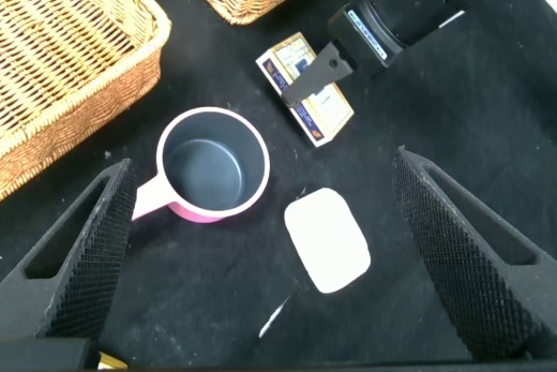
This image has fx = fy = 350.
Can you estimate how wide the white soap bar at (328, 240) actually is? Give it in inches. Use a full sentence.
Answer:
To fit around the white soap bar at (328, 240), the fingers should spread 2.4 inches.
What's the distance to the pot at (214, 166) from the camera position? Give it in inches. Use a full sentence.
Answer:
The camera sees the pot at (214, 166) at a depth of 12.3 inches.
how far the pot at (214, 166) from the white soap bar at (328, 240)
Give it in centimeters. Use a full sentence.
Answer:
A string stretched from the pot at (214, 166) to the white soap bar at (328, 240) would measure 12.0 centimeters.
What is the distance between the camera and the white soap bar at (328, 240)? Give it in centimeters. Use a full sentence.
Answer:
The distance between the lens and the white soap bar at (328, 240) is 30.6 centimeters.
